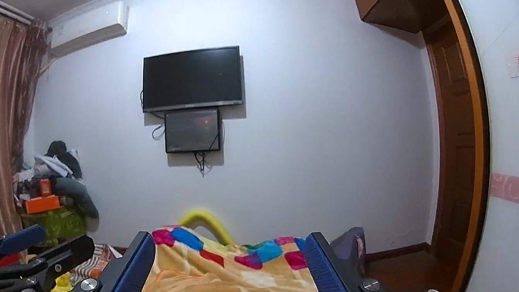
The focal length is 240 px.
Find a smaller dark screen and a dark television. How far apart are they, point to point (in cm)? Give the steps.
Smaller dark screen: pixel (192, 132), depth ≈ 160.1 cm
Dark television: pixel (192, 78), depth ≈ 156.4 cm
Gap in the image plane ≈ 38.4 cm
Depth gap = 160.1 - 156.4 = 3.7 cm
Distance = √(gap in the image plane² + depth gap²) = √(38.4² + 3.7²) = 38.6 cm
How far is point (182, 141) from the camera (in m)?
1.613
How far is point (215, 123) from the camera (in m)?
1.584
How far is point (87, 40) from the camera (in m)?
1.621
